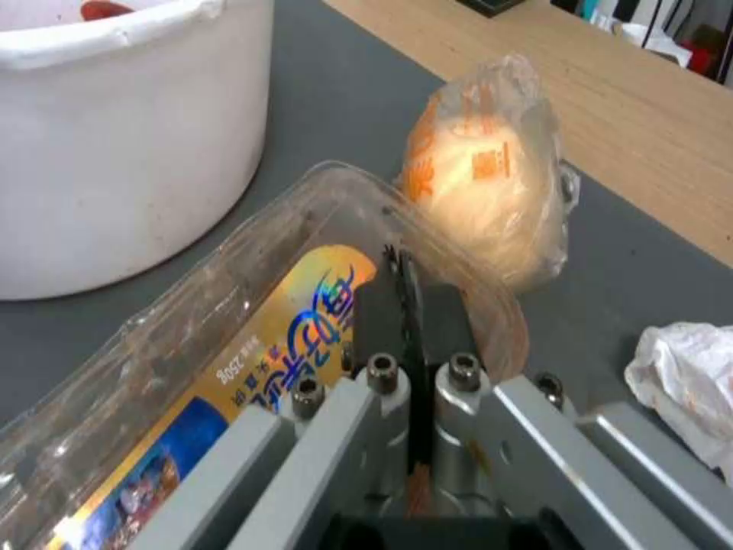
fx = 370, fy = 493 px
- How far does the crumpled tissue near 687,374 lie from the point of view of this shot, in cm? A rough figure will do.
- 15 centimeters
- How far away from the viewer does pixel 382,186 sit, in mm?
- 210 millimeters
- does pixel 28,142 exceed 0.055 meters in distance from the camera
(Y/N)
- Y
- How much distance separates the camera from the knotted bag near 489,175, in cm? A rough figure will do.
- 16 centimeters
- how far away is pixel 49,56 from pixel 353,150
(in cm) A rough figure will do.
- 17 centimeters
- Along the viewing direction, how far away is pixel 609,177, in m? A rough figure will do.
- 0.27 meters
